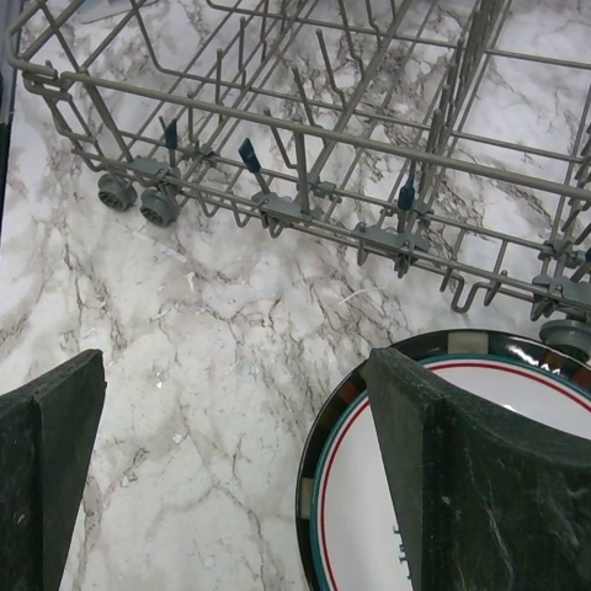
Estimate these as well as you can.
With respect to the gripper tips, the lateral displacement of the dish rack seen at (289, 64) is 4.7 cm to the right.
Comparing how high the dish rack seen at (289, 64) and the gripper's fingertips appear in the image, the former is higher.
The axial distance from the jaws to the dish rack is 43.3 cm.
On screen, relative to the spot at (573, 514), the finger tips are higher.
